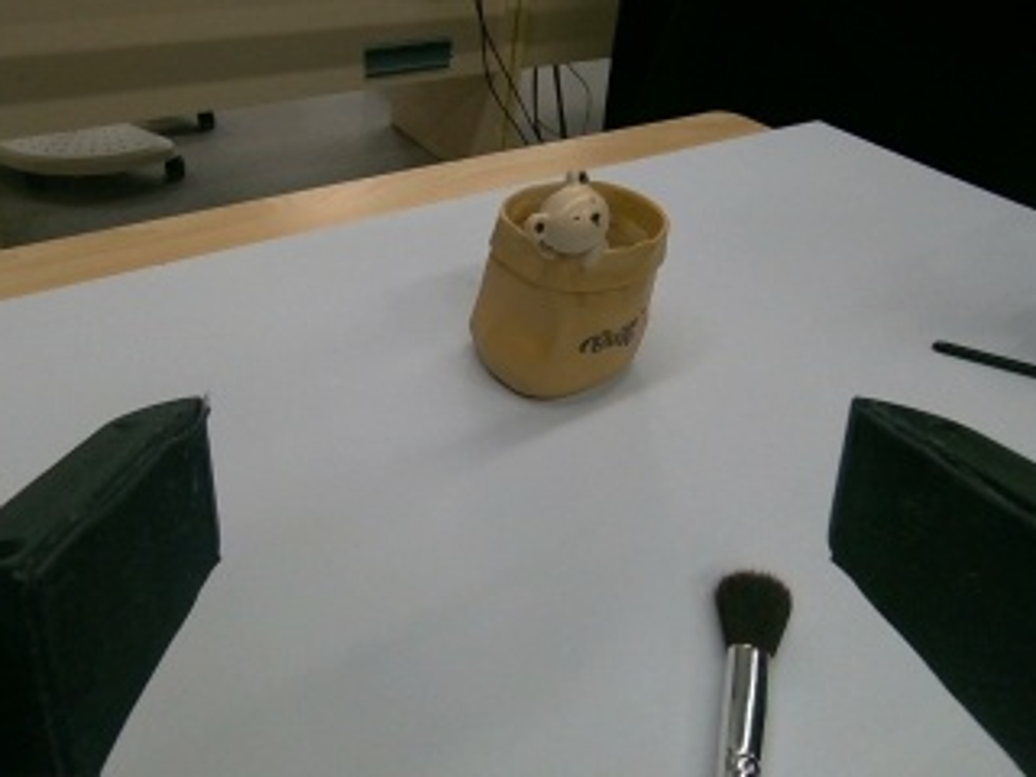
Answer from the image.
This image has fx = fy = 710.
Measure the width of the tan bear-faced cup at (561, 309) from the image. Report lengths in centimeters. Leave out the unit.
7.7
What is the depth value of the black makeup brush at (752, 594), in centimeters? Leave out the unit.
24.0
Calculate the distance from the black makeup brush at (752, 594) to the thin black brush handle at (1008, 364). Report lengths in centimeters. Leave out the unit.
24.7
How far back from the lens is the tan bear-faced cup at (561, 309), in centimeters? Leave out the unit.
29.8
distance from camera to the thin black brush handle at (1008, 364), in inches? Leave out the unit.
14.6
